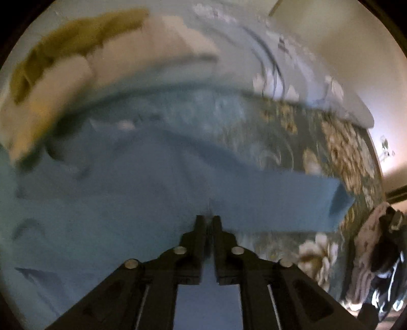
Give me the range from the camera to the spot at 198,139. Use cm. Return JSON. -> {"answer_cm": 20.1}
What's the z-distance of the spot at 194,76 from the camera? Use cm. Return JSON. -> {"answer_cm": 21.0}
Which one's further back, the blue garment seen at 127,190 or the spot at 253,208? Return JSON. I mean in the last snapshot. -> {"answer": "spot at 253,208"}
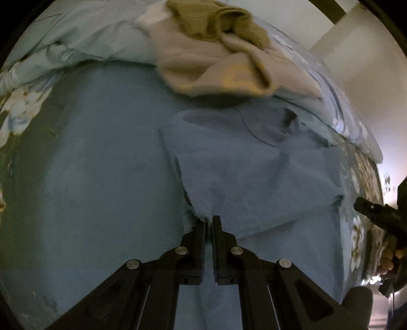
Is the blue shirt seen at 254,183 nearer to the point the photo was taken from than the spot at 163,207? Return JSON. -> {"answer": false}
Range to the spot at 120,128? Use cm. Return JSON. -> {"answer_cm": 14.4}
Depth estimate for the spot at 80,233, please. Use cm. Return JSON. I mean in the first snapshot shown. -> {"answer_cm": 13.0}
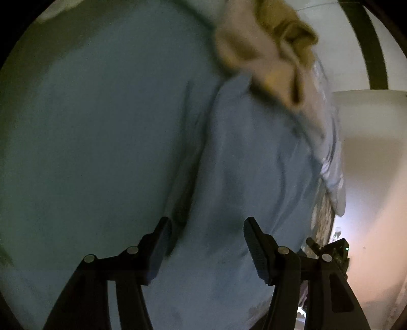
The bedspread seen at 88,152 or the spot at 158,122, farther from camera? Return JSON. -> {"answer": "spot at 158,122"}
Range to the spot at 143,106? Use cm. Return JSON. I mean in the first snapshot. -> {"answer_cm": 19.0}
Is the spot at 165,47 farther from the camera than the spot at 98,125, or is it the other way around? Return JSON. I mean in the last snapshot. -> {"answer": "spot at 165,47"}
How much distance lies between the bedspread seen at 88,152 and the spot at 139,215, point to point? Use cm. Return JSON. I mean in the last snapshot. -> {"answer_cm": 6.2}
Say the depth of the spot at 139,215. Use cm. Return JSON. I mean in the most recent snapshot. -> {"answer_cm": 11.4}
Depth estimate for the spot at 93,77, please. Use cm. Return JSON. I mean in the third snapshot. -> {"answer_cm": 7.4}
